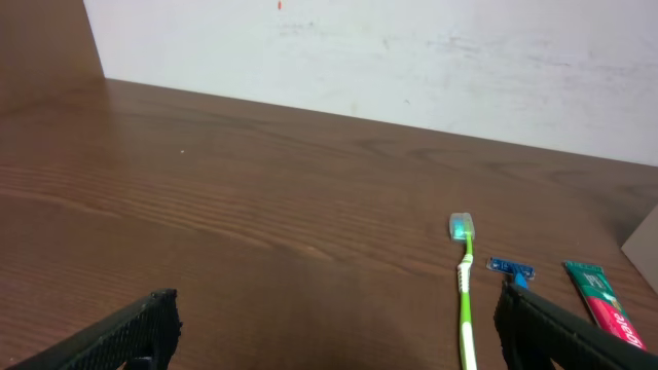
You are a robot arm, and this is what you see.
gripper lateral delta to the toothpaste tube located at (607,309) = Right: 23.3 centimeters
